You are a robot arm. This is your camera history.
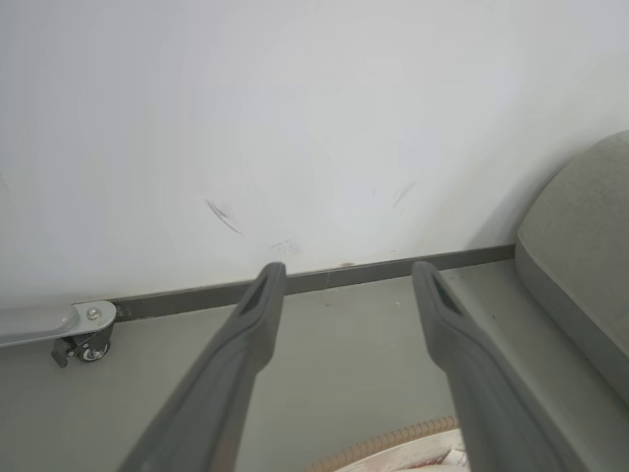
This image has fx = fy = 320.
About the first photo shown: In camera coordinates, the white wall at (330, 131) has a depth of 383 millimetres.
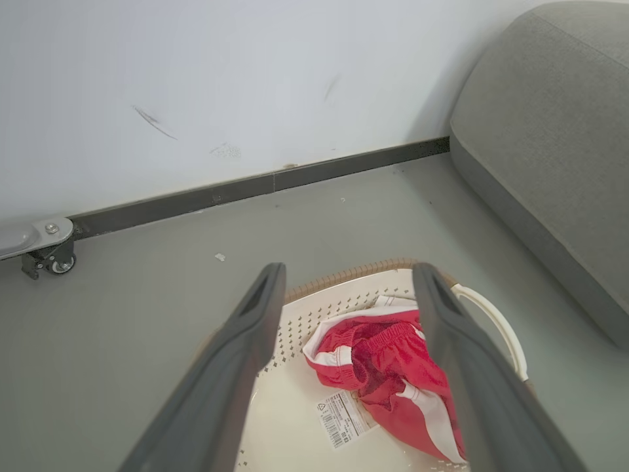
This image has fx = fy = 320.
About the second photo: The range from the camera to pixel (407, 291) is 394 millimetres.
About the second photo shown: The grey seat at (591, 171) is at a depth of 373 millimetres.
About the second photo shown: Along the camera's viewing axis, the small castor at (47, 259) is 473 millimetres out.
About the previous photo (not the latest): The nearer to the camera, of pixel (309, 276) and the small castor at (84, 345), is the small castor at (84, 345).
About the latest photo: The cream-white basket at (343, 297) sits 374 millimetres from the camera.
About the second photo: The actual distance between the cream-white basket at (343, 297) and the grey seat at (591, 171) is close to 362 millimetres.
